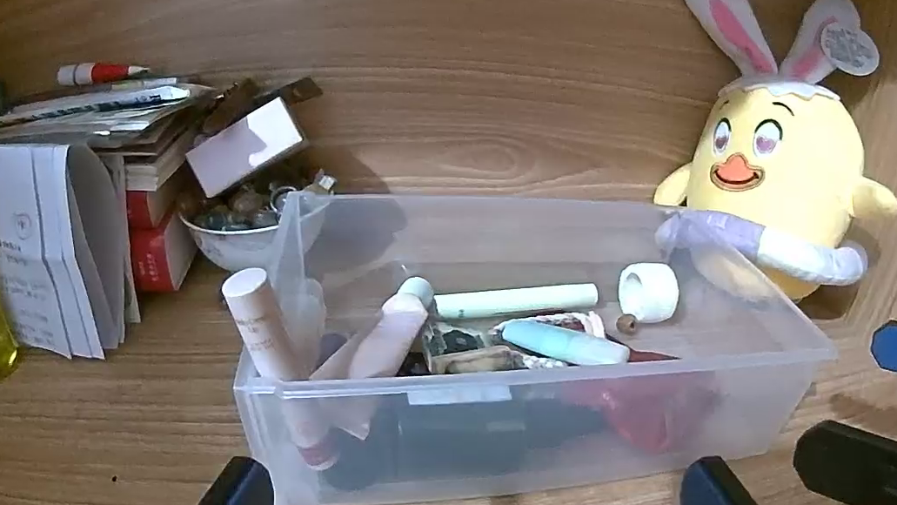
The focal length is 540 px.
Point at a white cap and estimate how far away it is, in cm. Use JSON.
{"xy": [649, 292], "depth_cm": 32.7}
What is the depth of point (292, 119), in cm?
30.3
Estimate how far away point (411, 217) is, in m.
0.302
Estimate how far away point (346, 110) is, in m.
0.371
